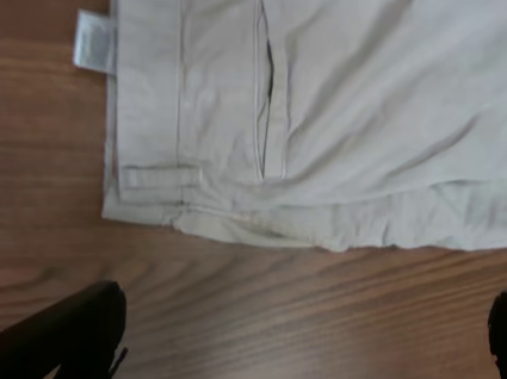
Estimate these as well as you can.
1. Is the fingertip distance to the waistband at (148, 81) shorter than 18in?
Yes.
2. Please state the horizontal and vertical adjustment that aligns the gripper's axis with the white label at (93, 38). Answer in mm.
147mm to the left, 35mm up.
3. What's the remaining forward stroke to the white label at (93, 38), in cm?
Roughly 20.2cm.
